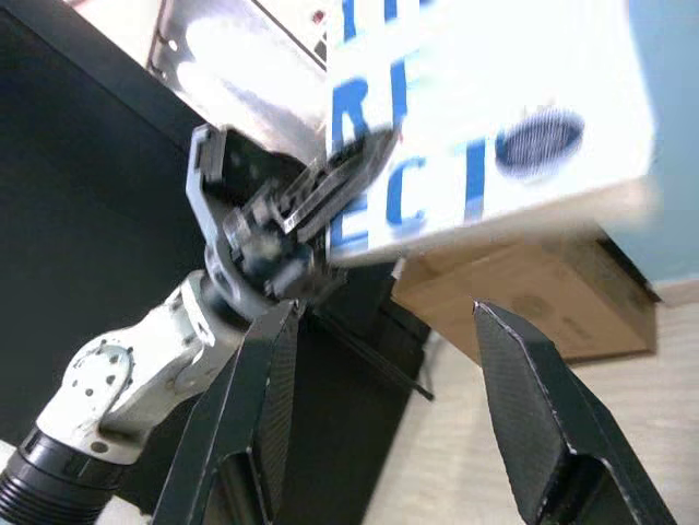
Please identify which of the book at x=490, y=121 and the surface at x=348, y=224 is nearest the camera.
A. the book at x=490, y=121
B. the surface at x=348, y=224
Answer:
A. the book at x=490, y=121
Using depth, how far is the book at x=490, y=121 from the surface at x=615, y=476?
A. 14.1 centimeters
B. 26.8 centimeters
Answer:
A. 14.1 centimeters
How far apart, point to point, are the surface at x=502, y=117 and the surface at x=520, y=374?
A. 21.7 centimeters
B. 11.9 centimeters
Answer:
B. 11.9 centimeters
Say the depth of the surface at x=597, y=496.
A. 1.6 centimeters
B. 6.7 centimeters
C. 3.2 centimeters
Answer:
B. 6.7 centimeters
